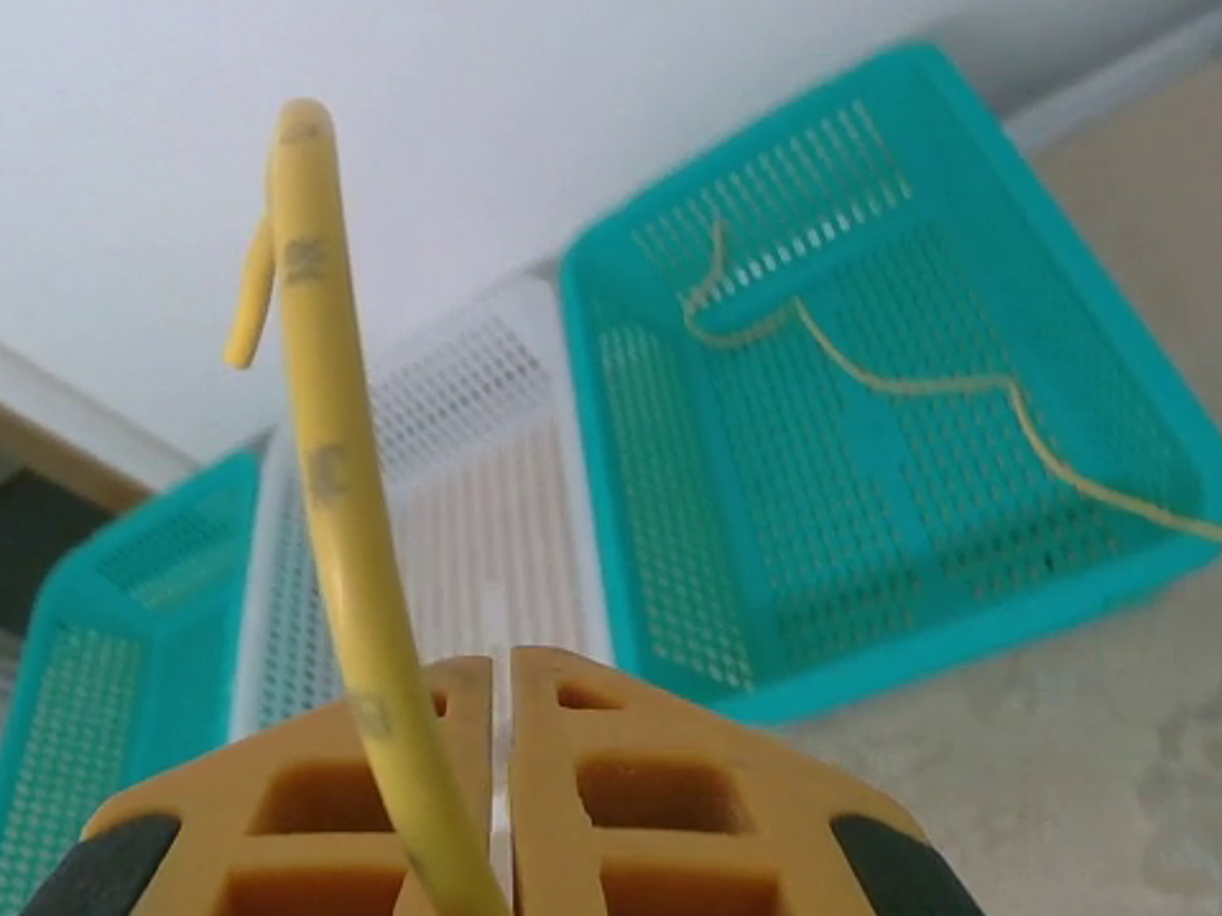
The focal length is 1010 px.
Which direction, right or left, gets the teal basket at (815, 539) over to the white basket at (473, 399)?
Left
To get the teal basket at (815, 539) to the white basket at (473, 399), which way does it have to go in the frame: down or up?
Up
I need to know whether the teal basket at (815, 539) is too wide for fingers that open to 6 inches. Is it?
Yep
